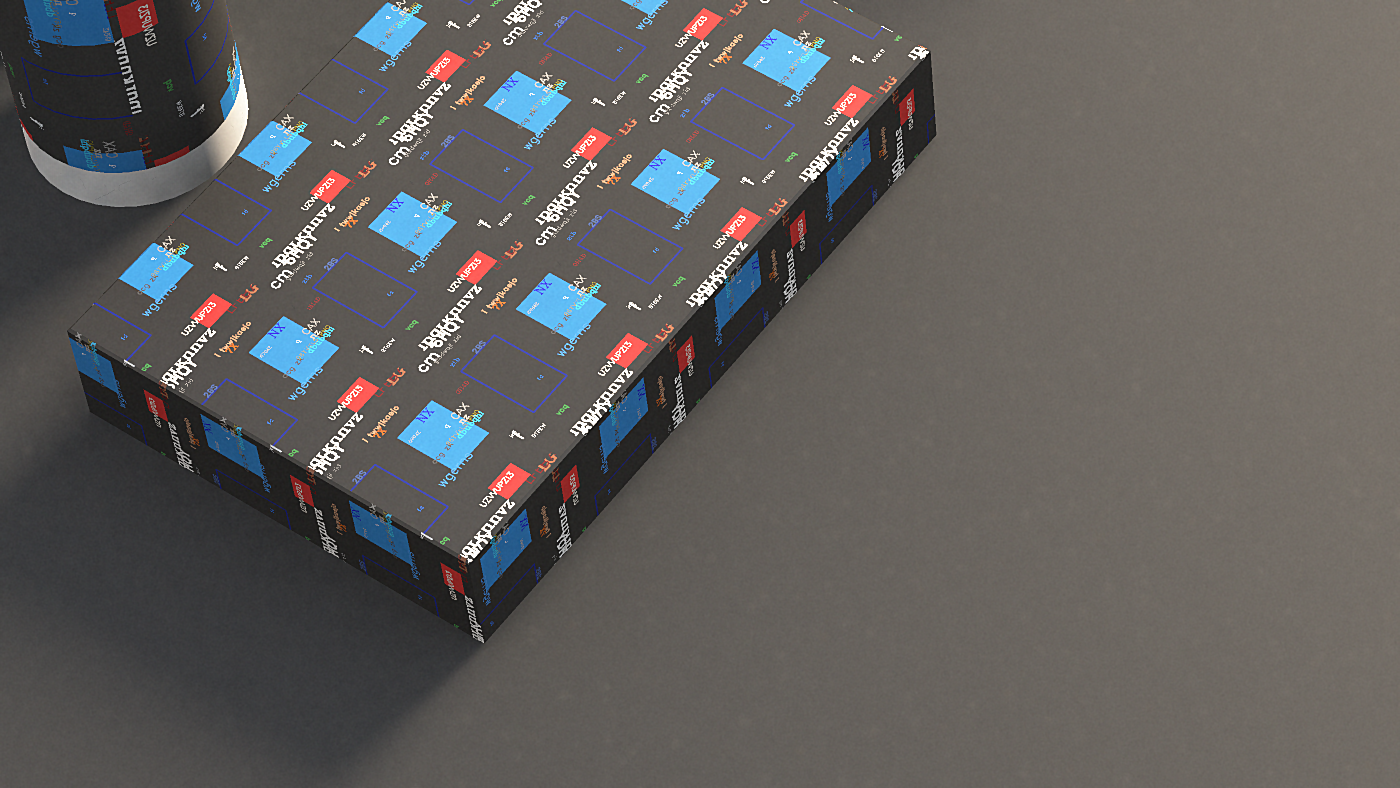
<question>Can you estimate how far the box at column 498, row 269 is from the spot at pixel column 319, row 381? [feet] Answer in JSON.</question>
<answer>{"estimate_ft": 0.2}</answer>
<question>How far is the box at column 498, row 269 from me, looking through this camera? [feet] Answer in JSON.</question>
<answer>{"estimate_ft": 4.7}</answer>
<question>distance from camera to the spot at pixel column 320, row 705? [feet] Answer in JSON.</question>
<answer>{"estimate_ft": 4.6}</answer>
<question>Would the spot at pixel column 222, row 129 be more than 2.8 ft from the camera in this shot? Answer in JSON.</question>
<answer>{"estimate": true}</answer>
